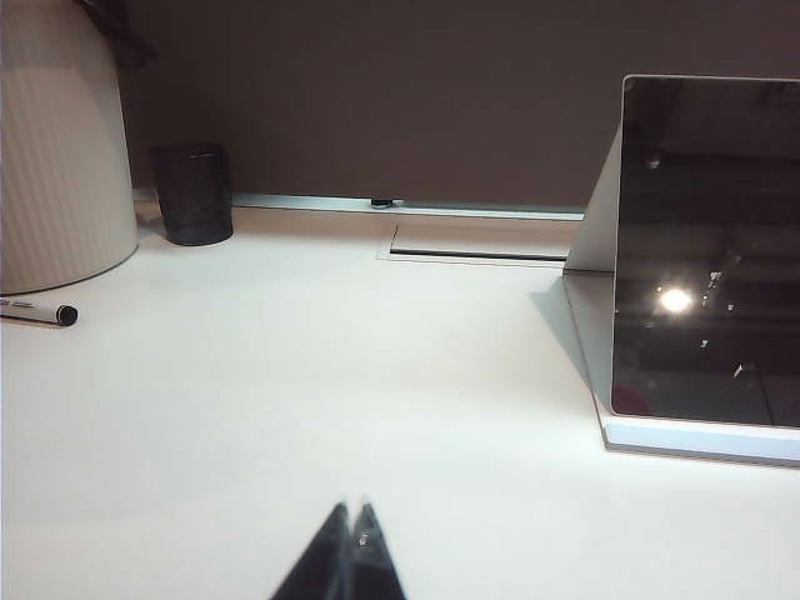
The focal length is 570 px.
The overall length of the dark cup works out to 11.1 centimetres.
Looking at the pen @ [15, 309] and the dark cup, what sits nearer the lens is the pen.
